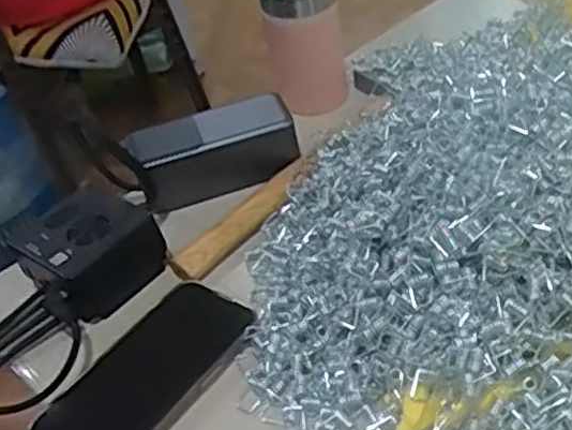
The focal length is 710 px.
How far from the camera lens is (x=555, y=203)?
402mm

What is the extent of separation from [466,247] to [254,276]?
17.4 cm

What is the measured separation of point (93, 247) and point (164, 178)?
0.099 meters

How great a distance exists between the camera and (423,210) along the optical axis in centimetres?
43.2

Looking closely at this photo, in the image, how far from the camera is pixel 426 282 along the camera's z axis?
41.6 centimetres

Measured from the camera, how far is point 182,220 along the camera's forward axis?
23.16 inches

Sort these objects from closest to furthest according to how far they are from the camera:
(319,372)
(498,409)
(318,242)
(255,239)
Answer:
(498,409) < (319,372) < (318,242) < (255,239)

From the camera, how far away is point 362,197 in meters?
0.474

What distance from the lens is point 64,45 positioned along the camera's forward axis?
1547mm

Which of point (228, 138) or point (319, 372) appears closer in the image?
point (319, 372)

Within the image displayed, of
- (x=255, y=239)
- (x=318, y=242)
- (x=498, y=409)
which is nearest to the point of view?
(x=498, y=409)

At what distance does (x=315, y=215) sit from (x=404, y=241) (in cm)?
9.8

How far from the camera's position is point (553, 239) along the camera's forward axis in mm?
397

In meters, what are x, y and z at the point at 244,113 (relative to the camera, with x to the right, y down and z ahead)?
(-0.031, -0.080, 0.583)

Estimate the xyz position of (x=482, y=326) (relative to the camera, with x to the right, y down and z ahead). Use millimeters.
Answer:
(113, 64, 393)

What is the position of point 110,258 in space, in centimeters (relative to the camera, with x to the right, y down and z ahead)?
(-11.9, 3.1, 50.4)

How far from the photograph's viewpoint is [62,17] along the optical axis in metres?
1.543

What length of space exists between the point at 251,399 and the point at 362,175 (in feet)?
0.554

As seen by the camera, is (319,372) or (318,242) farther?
(318,242)

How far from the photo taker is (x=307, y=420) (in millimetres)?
415

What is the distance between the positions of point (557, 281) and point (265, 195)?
0.250m

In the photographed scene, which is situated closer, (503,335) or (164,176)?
(503,335)

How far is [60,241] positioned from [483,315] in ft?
0.959
